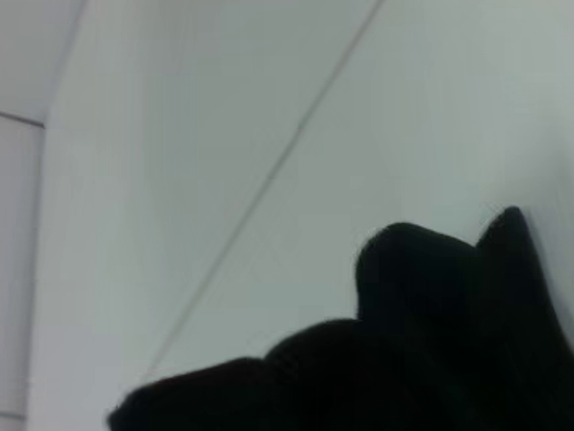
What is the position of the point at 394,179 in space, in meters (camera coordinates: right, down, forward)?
(0.041, -0.014, 0.373)

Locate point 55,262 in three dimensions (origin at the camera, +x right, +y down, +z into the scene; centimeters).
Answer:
(-23.8, 4.8, 101.2)

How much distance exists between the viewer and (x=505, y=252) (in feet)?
0.937

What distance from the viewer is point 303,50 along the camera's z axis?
0.490 m

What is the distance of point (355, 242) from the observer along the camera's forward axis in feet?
1.286

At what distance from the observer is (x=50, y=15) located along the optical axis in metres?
1.149

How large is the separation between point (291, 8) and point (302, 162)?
102mm

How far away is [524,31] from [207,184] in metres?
0.308

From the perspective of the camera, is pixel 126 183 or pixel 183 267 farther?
pixel 126 183

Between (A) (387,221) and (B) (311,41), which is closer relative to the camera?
(A) (387,221)

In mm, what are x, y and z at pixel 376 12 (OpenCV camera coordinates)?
(38, -87, 421)

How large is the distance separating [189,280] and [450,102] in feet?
0.920

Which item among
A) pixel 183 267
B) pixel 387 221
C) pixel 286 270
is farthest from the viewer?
pixel 183 267

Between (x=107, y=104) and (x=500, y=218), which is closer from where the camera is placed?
(x=500, y=218)

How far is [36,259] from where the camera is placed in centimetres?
112.7

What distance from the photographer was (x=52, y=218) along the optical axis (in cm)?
108.5

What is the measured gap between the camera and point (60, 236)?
101.2cm

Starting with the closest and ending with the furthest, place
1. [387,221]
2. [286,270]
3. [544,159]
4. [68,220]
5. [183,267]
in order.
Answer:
[544,159] < [387,221] < [286,270] < [183,267] < [68,220]

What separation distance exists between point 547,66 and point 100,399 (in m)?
0.516

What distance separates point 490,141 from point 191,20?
425 millimetres

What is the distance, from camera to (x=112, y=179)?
0.843 meters

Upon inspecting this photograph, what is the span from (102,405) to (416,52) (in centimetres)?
44.0

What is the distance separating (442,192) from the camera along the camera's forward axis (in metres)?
0.338
